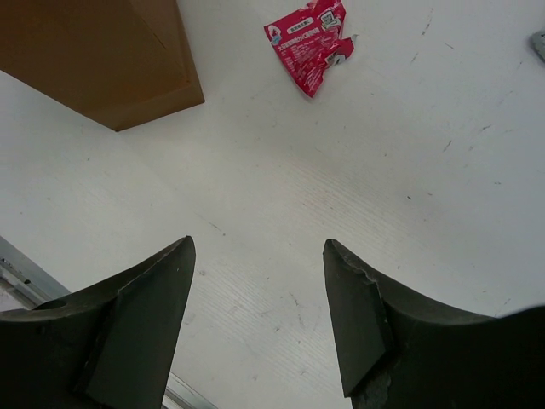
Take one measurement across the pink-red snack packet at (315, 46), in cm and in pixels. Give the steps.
True size ≈ 6.8 cm
Edges: (284, 64), (341, 32)
Apparent size = sqrt((341 - 284)^2 + (64 - 32)^2) = 65 px
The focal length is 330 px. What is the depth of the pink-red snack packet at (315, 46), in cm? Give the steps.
Depth = focal length * true size / apparent size = 330 * 6.8 / 65 = 34.5 cm
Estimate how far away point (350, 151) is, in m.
0.361
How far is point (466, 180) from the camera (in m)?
0.348
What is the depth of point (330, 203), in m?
0.358
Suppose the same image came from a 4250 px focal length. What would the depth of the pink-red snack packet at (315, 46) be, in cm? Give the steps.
Depth = focal length * true size / apparent size = 4250 * 6.8 / 65 = 444.6 cm
